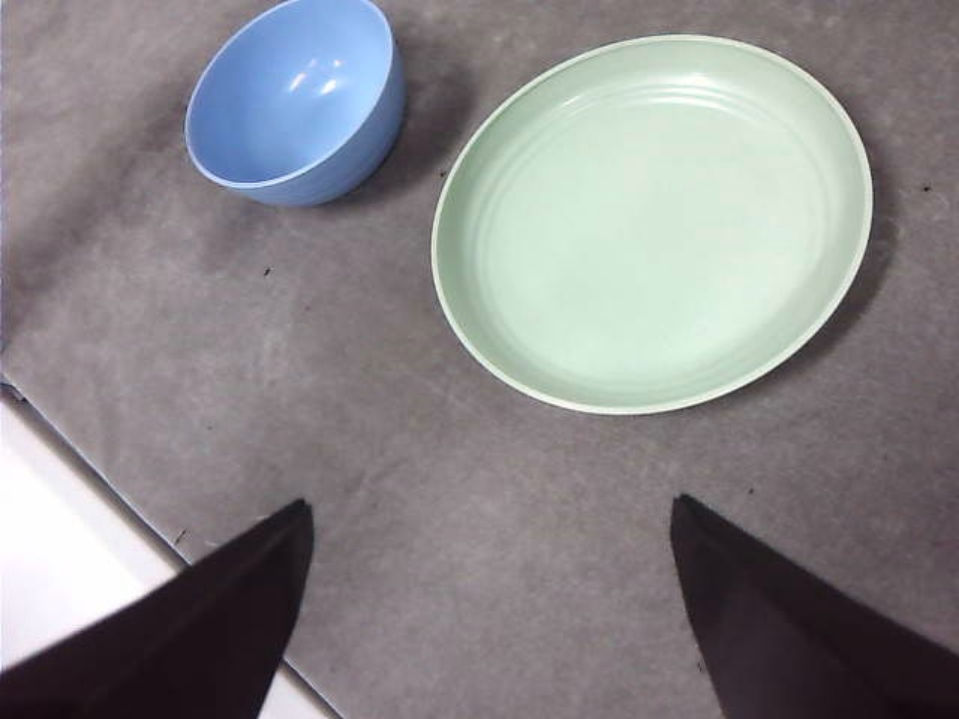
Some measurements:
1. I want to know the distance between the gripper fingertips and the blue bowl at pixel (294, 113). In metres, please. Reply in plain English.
The distance separating the blue bowl from the fingertips is 0.390 meters.
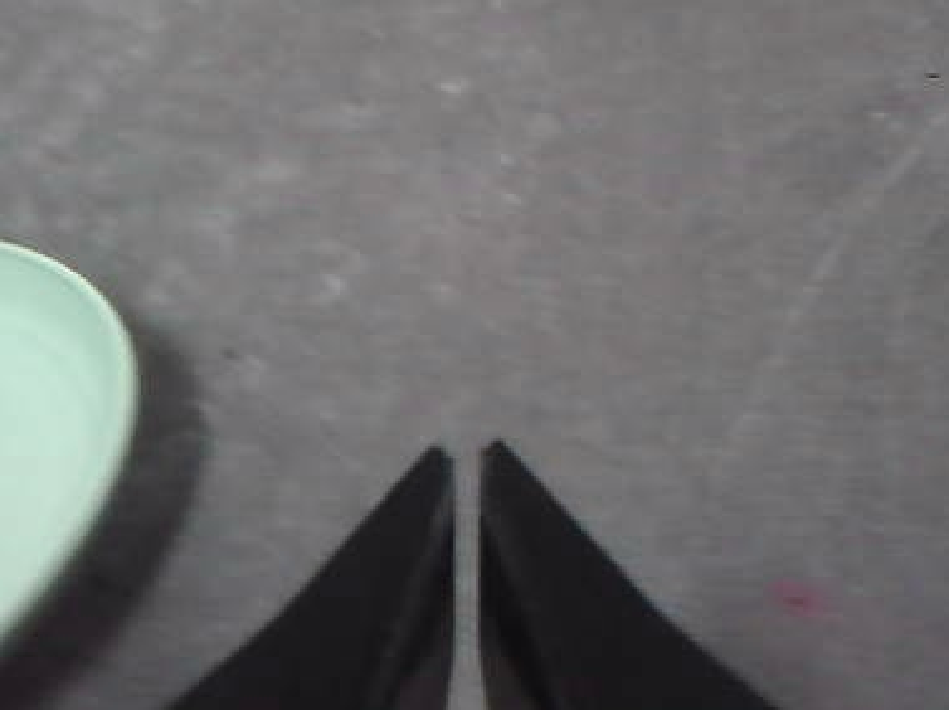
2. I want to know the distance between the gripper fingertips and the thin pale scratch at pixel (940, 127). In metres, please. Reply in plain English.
The distance separating the thin pale scratch at pixel (940, 127) from the fingertips is 0.335 meters.
